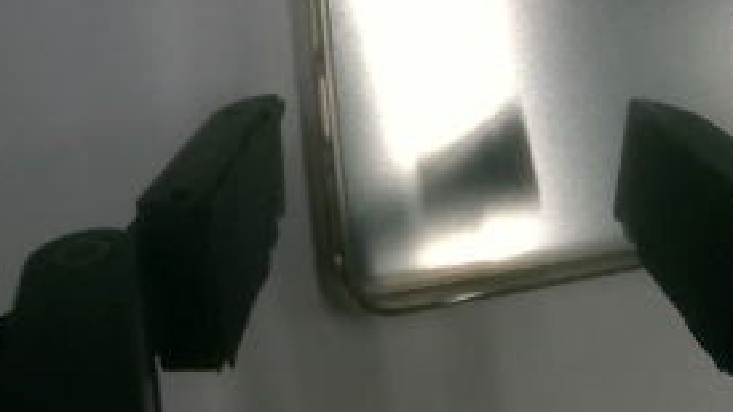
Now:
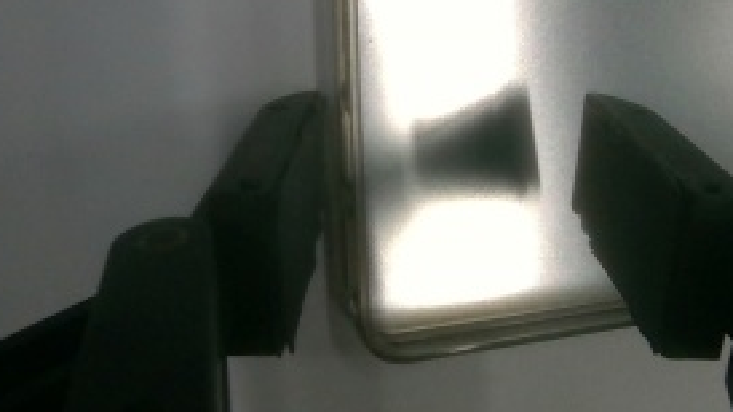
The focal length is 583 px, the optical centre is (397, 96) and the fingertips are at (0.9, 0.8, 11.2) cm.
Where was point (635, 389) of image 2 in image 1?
[638, 322]
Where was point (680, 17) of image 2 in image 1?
out of view
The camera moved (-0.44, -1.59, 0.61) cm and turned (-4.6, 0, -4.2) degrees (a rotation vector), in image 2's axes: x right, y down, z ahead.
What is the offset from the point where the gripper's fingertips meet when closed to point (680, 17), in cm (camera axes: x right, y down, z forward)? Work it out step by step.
Match in image 1: out of view, so can't triangulate
Depth by eye ~ 12.8 cm
Right of the camera = (x - centre x) * depth / focal length = (680 - 397) * 12.8 / 583 = 6.2 cm
Down from the camera = (y - centre y) * depth / focal length = (17 - 96) * 12.8 / 583 = -1.7 cm
From the fingertips = (right, down, depth) - fingertips = (6.2, -1.7, 12.8) - (0.9, 0.8, 11.2) = (5.3, -2.5, 1.6) cm
Between the fingers? no
